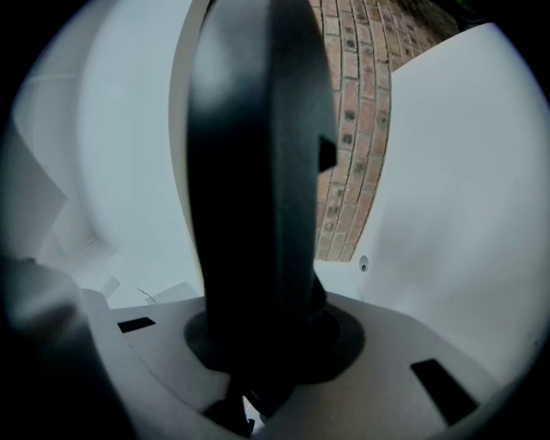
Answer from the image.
Is the point at <353, 247> nearer than 0.5 metres to the camera or not? Yes or no?
Yes

How much distance lies between the point at <322, 195> and the point at <345, 194>, point to point?
0.067 metres

Taking depth into account, what's the distance between the point at <352, 248> and the point at <339, 188>?
0.211 metres

So how far away from us is the point at <339, 188> in this picture?
0.328 metres

Give me the range from the camera to the point at <394, 219>.
0.253 metres

The point at <322, 195> is how far from the camera?
0.340 metres

distance camera the point at <365, 278>
0.331 metres

How far into the scene is the point at <352, 248>, counting from the camera?
0.395 metres

